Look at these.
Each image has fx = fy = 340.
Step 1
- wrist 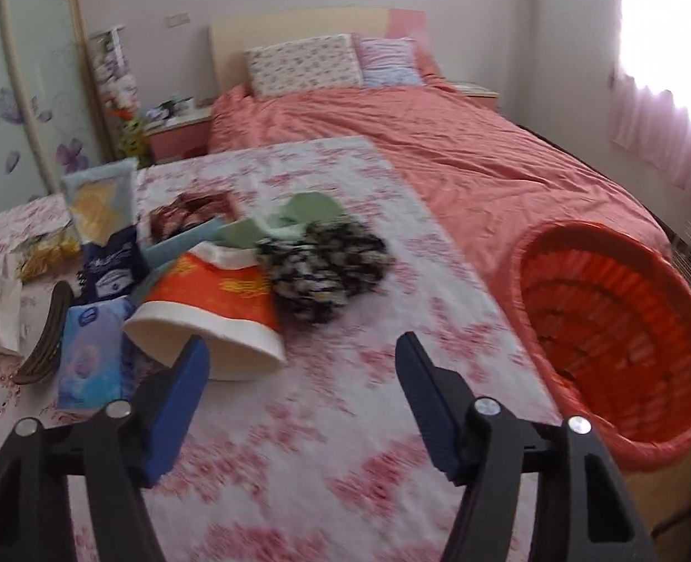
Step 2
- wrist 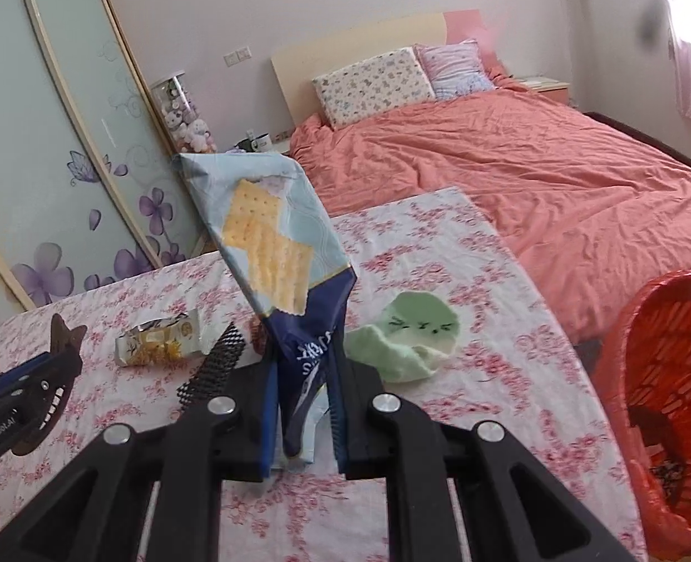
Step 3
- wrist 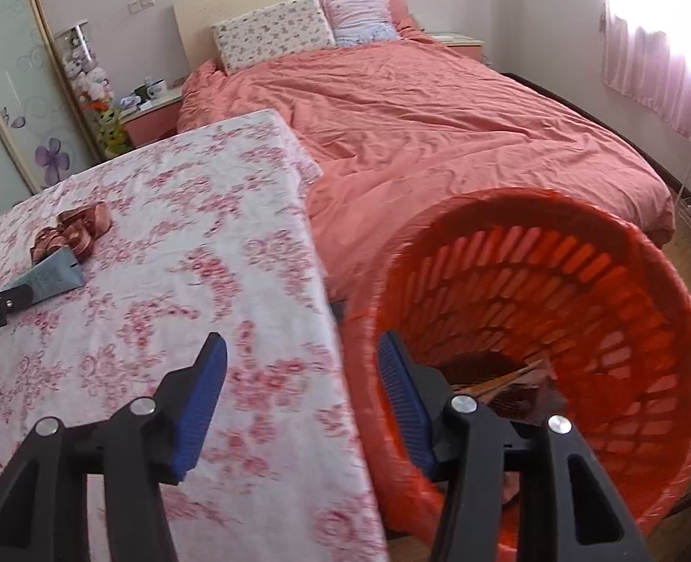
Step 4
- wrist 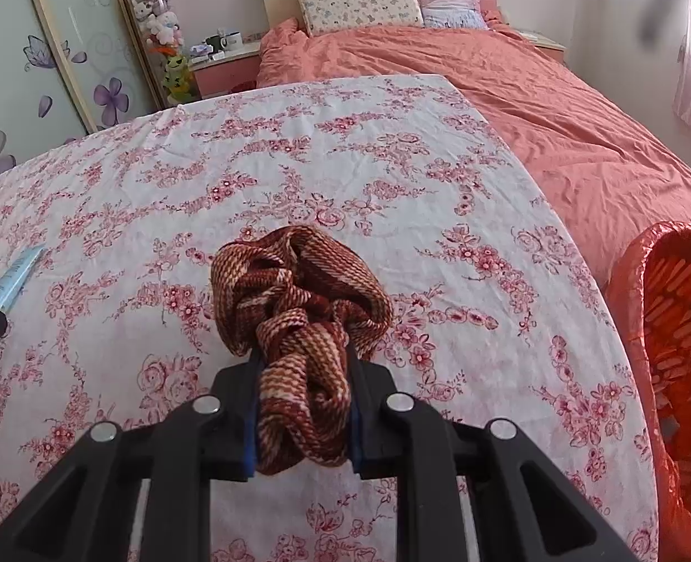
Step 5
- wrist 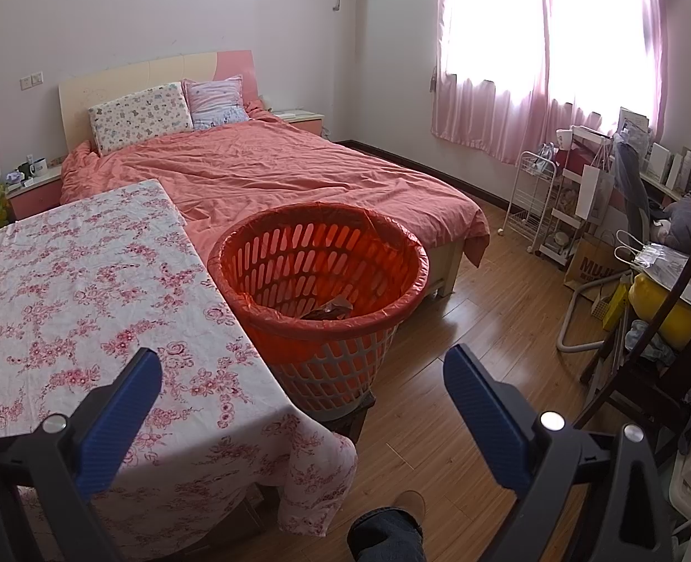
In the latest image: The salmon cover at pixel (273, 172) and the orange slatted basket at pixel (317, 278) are 0.925 meters apart.
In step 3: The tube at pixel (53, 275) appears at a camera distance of 0.206 meters.
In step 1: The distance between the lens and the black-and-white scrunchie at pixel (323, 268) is 0.211 meters.
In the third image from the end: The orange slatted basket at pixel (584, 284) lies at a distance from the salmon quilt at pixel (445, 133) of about 0.705 meters.
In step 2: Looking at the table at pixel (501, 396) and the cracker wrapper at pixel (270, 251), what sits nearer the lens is the cracker wrapper.
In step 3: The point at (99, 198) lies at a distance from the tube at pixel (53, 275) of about 0.151 meters.
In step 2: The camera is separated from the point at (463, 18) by 1.699 meters.
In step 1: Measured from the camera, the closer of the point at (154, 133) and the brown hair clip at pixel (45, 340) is the brown hair clip at pixel (45, 340).
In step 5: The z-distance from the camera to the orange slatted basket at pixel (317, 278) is 0.603 meters.
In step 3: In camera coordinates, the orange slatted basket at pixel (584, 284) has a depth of 0.271 meters.
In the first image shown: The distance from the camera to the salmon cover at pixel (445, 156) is 1.076 meters.
